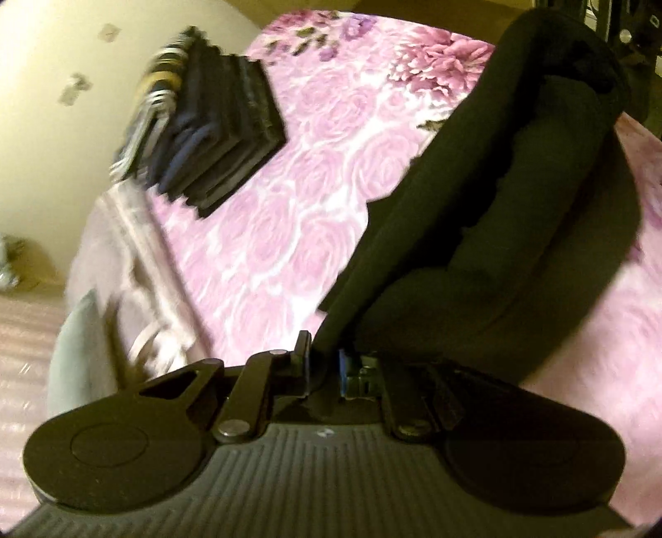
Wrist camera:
Distance of the spot at pixel 358,126 from the lens? Answer: roughly 18.1 inches
nearer the camera? the spot at pixel 219,20 or the spot at pixel 347,40 Answer: the spot at pixel 347,40
checking depth order, the spot at pixel 282,66 or the spot at pixel 277,141 nearer the camera? Answer: the spot at pixel 277,141
Is the spot at pixel 121,419 nearer than 3.5 inches to the camera or not? Answer: yes
Estimate the real-world distance between the spot at pixel 358,126 and the spot at pixel 282,66. Answer: roughly 14.7 inches
Where along the depth axis is the spot at pixel 411,149, counting from the camera? Answer: roughly 15.5 inches
Estimate the real-world distance between the spot at pixel 347,40 and the spot at pixel 219,20. Answer: roughly 43.6 inches
